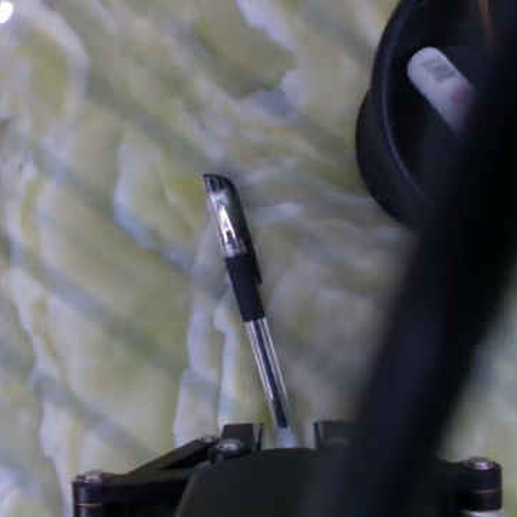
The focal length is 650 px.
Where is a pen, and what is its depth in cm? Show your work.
Position in the image: (223, 200)
Edges: (216, 175), (289, 426)
Apparent size = sqrt((289 - 216)^2 + (426 - 175)^2) = 261 px
Physical size ≈ 11.4 cm
Depth = focal length * physical size / apparent size = 650 * 11.4 / 261 = 28.4 cm
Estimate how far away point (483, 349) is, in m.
0.285
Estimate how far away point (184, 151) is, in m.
0.281
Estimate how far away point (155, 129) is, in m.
0.280
